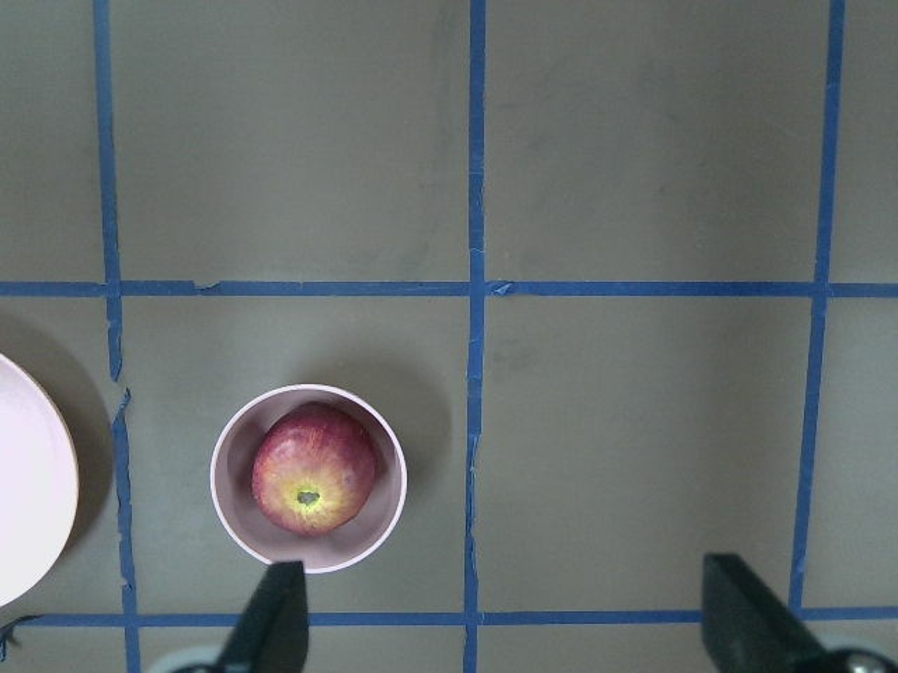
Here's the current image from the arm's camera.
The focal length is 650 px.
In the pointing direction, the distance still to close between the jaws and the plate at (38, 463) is 27.1 cm.
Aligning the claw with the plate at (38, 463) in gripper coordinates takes 29.3 cm left and 5.5 cm down.
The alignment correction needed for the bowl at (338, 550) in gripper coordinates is 8.7 cm left and 10.5 cm down.
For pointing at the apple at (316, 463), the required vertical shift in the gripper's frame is down.
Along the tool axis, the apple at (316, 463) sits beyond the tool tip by 21.8 cm.
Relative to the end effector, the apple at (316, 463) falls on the left.
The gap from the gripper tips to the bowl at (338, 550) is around 28.4 cm.
